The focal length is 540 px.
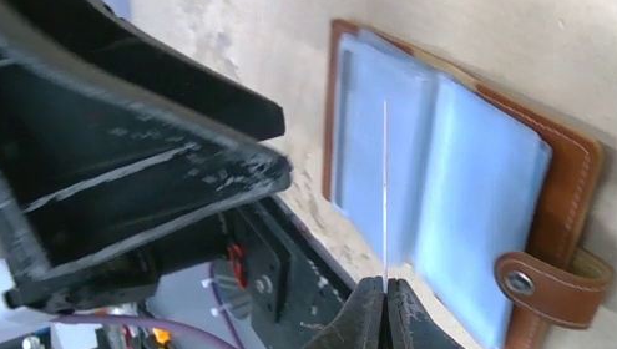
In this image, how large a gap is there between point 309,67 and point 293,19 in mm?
29

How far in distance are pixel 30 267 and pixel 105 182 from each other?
1.26 inches

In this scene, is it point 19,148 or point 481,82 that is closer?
point 19,148

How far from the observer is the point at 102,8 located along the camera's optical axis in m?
0.222

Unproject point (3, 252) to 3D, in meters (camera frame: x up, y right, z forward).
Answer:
(-0.023, -0.088, 0.172)

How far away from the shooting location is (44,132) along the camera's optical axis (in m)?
0.169

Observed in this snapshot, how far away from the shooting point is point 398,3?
236mm

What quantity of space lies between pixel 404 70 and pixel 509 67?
4.8 centimetres

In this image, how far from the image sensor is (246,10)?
1.205 feet

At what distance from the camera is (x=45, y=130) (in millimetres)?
169

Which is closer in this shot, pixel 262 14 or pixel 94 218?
pixel 94 218

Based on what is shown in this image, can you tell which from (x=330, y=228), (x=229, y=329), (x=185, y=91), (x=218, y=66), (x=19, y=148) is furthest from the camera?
(x=229, y=329)

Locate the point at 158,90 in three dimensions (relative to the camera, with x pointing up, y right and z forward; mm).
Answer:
(33, -58, 227)

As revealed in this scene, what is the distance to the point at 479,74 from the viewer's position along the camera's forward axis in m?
0.205

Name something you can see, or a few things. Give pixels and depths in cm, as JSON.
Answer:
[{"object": "card holder", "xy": [466, 180], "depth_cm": 20.4}]

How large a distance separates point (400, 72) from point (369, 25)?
0.139ft

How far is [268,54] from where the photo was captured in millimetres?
353

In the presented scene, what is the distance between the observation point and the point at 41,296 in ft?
1.220
